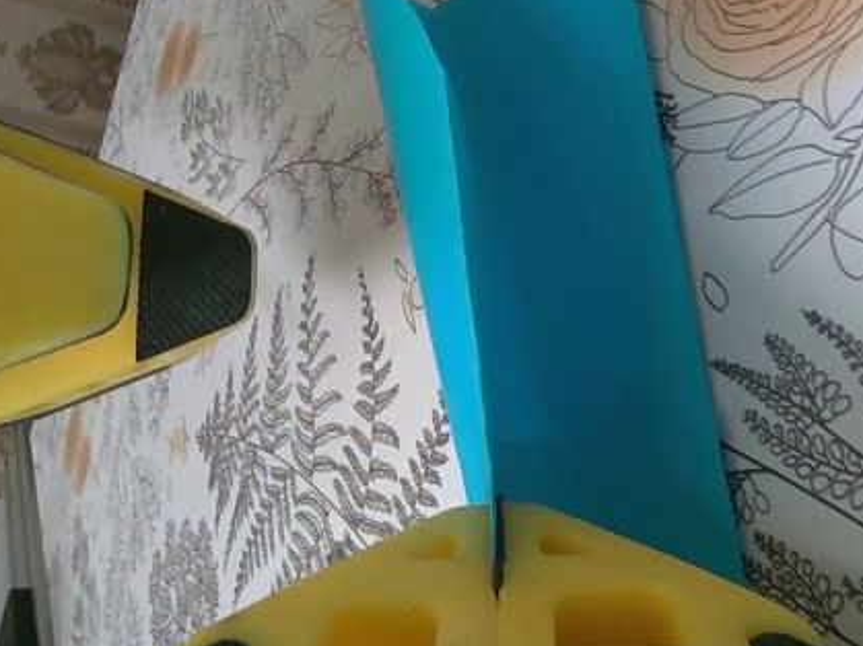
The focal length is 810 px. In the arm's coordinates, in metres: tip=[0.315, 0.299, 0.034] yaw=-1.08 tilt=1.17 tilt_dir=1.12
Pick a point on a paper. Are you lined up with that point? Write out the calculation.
Paper: pixel (515, 85)
Going straight down, the gripper lands at: (626, 545)
Error right in the picture ≈ -0.003 m
Error up in the picture ≈ 0.067 m
Picture right, in the arm's axes = (cos(yaw), sin(yaw)) = (cos(-1.08), sin(-1.08)) = (0.471, -0.882)
Picture up, in the arm's axes = (-sin(yaw), cos(yaw)) = (0.882, 0.471)
Move = error right * picture right + error up * picture up = -0.003 * (0.471, -0.882) + 0.067 * (0.882, 0.471) = (0.058, 0.034) m
New position = tip + move = (0.315, 0.299) + (0.058, 0.034) = (0.373, 0.333) m
Distance to move = sqrt(0.058^2 + 0.034^2) = 0.067 m
Lined up (within 0.02 m)? 0.067 >= 0.02, so no
